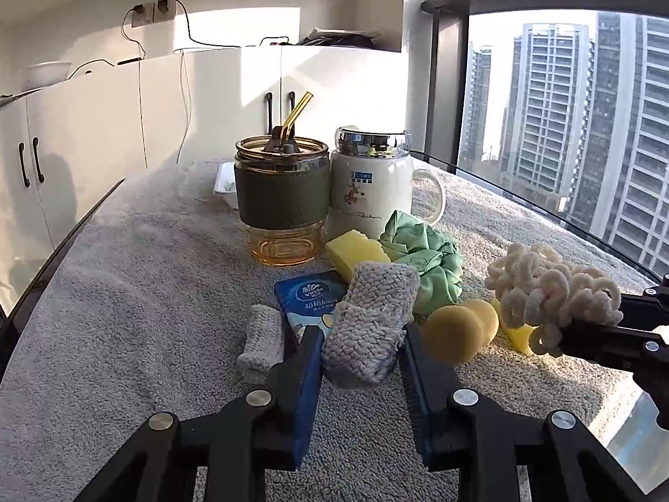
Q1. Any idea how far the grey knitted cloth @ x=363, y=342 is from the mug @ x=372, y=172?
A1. 21.0 cm

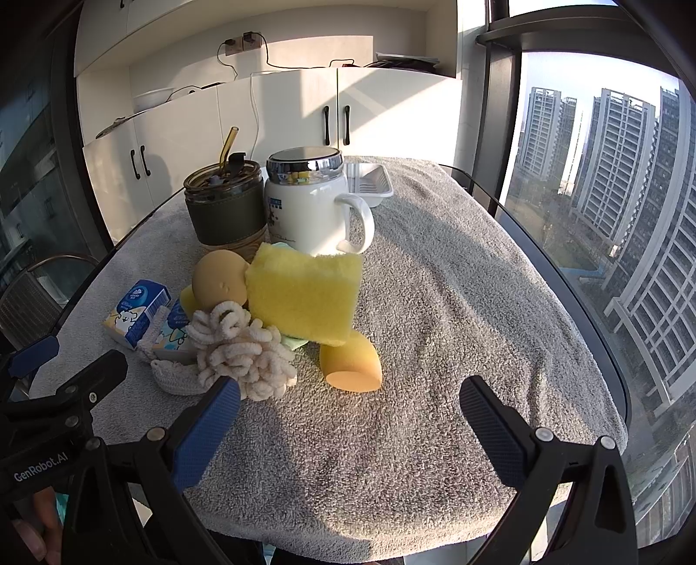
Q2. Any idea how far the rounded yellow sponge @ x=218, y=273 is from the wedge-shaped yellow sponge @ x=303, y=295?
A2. 5.3 cm

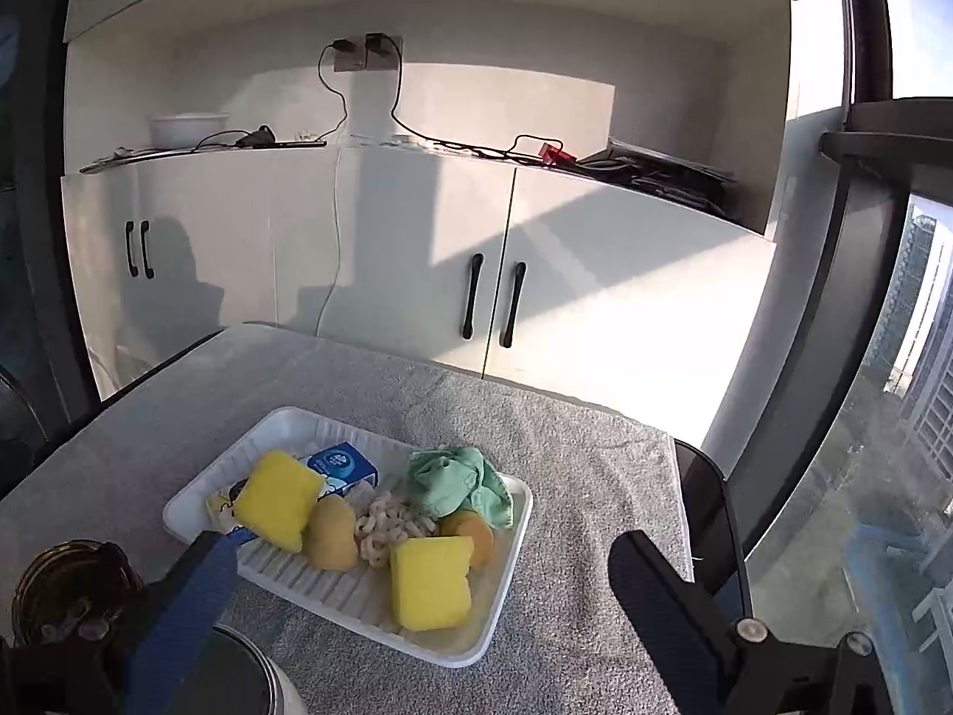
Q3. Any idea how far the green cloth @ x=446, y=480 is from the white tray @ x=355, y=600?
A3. 11.5 cm

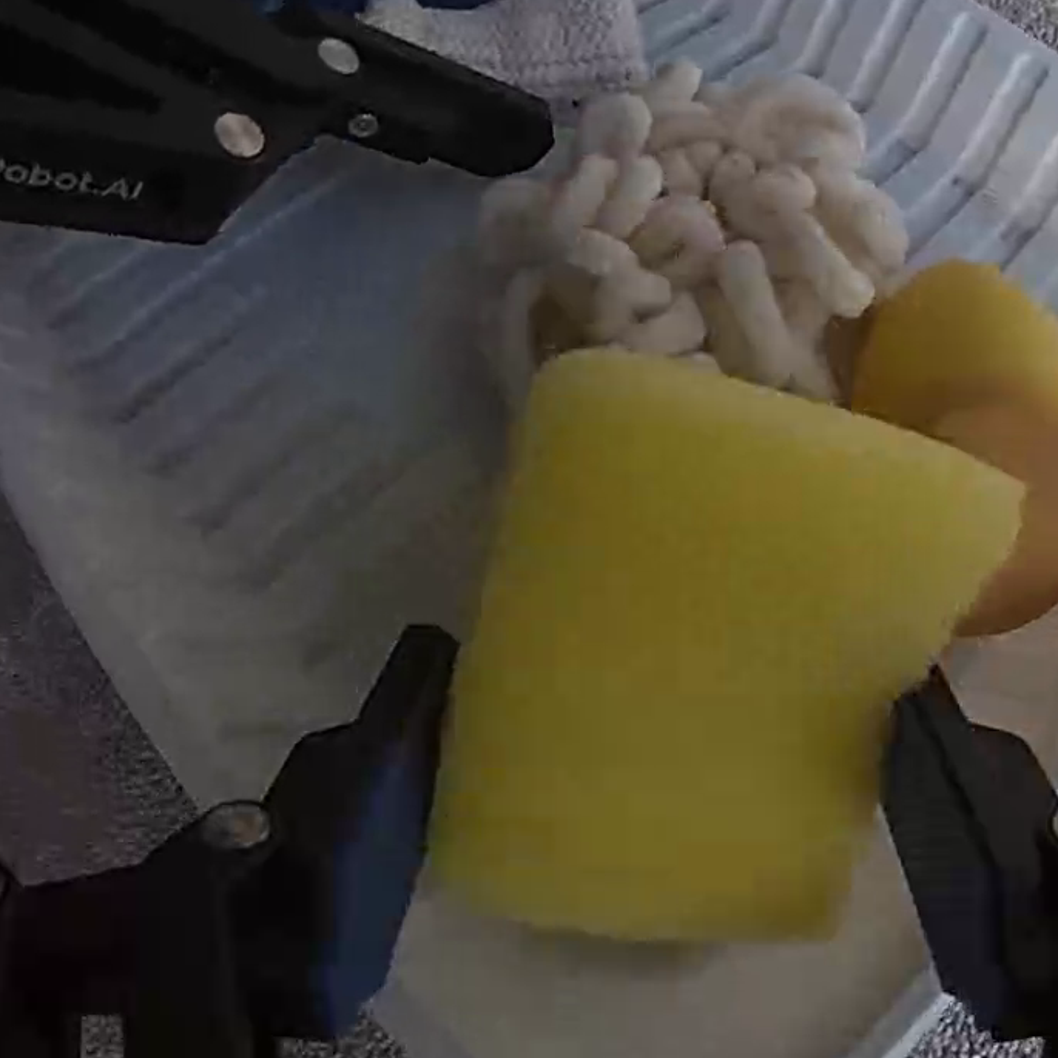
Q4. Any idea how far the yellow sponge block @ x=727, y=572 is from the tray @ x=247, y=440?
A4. 9.5 cm

